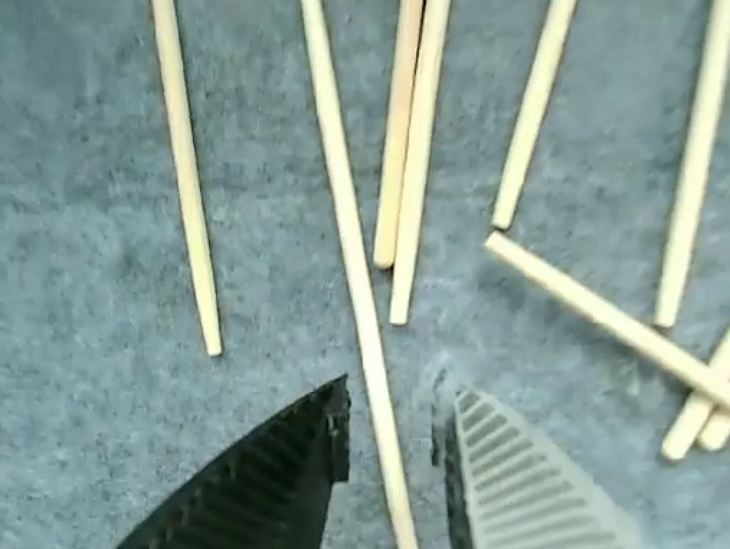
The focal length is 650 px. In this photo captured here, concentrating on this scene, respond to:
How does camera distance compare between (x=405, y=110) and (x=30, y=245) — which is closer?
(x=405, y=110)

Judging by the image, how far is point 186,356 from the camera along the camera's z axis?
0.596 ft

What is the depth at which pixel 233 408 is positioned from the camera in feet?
0.60

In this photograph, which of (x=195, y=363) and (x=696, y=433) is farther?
(x=195, y=363)

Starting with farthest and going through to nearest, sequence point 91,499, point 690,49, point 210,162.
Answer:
point 91,499 > point 210,162 > point 690,49

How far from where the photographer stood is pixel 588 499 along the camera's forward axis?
92 millimetres

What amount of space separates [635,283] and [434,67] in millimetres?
71

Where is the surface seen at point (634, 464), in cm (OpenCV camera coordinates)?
(6.9, 4.8, 16.3)

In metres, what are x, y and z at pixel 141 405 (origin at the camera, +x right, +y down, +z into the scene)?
(-0.064, 0.038, 0.187)

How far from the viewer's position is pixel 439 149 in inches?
6.30

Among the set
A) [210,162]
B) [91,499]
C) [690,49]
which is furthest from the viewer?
[91,499]

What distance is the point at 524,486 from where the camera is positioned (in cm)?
9.7

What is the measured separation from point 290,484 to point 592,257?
0.09 meters

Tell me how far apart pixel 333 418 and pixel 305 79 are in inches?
3.41

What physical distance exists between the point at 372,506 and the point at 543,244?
0.09 m

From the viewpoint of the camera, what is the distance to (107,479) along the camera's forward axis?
194 millimetres

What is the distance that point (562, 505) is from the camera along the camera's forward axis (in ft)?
0.30

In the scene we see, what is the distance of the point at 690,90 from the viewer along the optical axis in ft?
0.48

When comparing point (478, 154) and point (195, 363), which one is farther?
point (195, 363)

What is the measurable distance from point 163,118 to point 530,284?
103 millimetres

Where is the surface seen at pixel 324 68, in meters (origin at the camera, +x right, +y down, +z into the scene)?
(-0.010, -0.050, 0.161)

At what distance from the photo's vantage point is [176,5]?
0.17 meters

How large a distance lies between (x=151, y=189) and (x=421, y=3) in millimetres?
84
